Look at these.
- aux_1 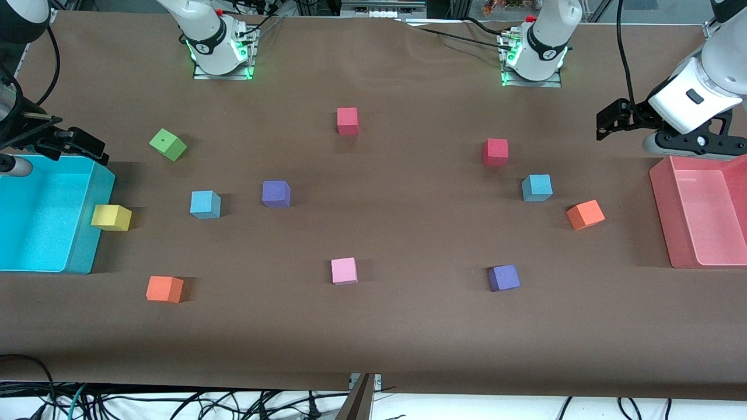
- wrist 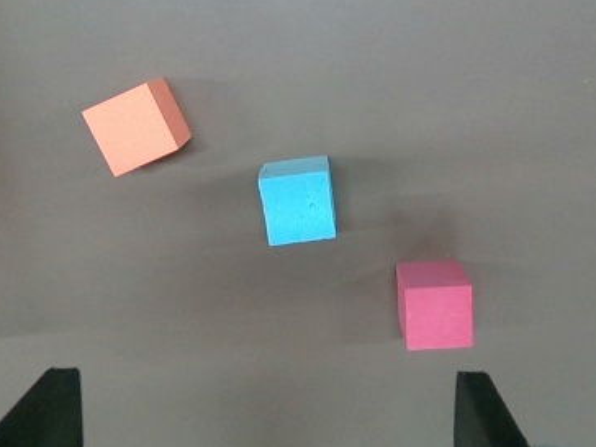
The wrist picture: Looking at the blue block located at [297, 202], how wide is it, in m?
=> The blue block located at [297, 202] has a width of 0.059 metres.
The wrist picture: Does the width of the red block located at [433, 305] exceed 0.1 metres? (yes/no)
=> no
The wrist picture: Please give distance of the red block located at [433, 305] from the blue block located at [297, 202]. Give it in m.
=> Between the red block located at [433, 305] and the blue block located at [297, 202], the distance is 0.151 metres.
